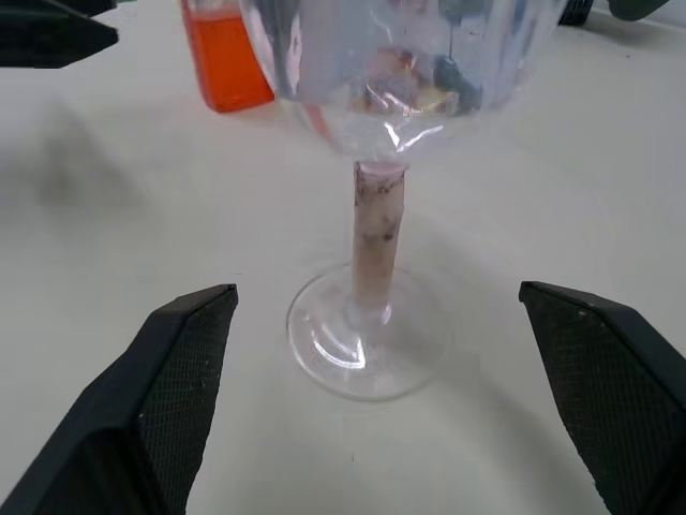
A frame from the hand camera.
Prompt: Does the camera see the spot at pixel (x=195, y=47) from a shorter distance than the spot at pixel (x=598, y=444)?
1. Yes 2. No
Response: 2.

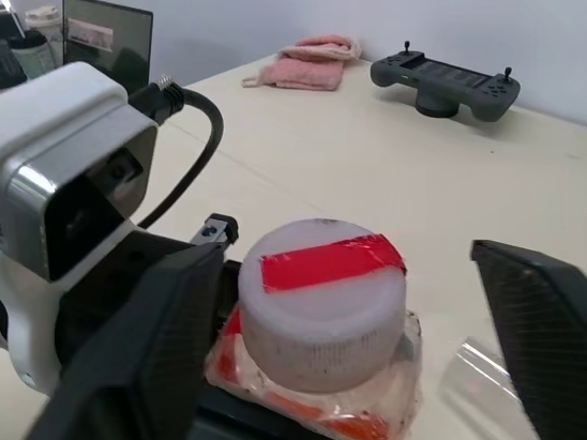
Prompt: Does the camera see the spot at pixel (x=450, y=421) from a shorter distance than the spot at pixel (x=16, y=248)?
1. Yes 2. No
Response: 2.

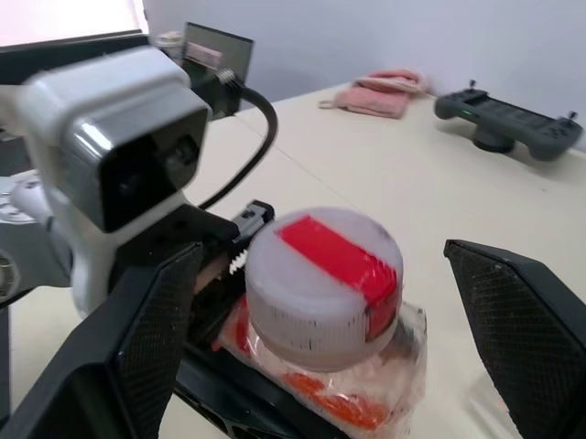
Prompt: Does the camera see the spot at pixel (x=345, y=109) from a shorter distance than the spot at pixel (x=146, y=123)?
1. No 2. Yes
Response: 1.

